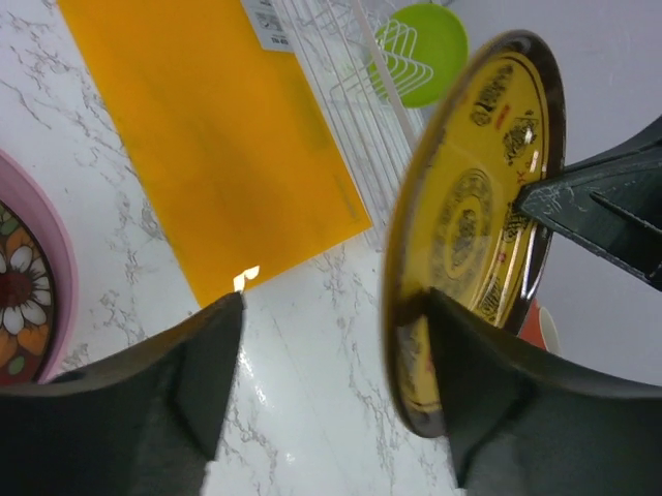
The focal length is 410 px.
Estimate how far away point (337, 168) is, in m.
0.466
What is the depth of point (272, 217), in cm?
38.8
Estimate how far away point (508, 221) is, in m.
0.200
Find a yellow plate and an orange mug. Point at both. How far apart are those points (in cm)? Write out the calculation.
Yellow plate: at (492, 140), depth: about 16.3 cm
Orange mug: at (539, 330), depth: about 59.5 cm
Gap across the image: about 28.7 cm
Depth gap = 59.5 - 16.3 = 43.2 cm
Distance = sqrt(gap across the image^2 + depth gap^2) = sqrt(28.7^2 + 43.2^2) = 51.9 cm
